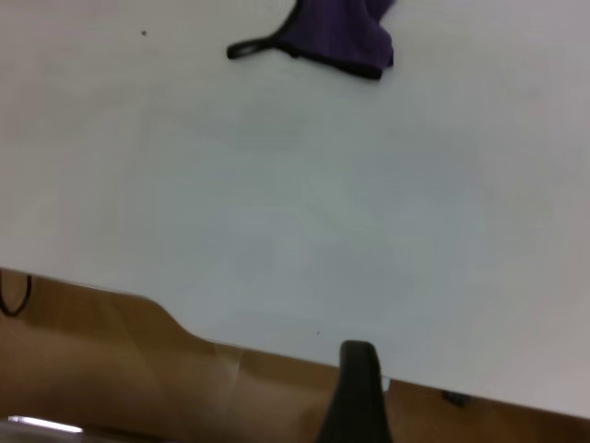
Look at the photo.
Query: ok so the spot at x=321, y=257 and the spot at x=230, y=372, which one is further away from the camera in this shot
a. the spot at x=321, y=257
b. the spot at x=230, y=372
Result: b.
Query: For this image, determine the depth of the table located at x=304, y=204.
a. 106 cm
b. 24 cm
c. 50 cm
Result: c.
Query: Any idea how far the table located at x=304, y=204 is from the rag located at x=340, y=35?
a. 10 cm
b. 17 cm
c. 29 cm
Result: b.
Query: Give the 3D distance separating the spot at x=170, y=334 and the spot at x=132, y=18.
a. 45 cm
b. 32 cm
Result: a.
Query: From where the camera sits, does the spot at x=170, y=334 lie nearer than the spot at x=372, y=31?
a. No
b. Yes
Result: a.
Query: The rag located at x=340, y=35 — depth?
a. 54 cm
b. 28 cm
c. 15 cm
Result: a.
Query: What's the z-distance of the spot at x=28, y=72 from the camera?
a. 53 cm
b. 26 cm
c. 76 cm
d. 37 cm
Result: a.
